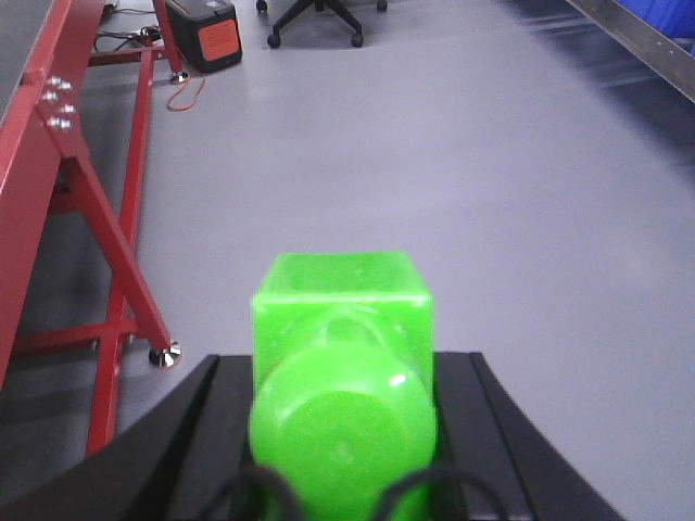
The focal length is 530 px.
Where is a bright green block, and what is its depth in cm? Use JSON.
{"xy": [343, 420], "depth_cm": 8.1}
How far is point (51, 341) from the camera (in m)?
1.22
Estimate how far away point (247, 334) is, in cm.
138.4
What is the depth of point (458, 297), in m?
1.46
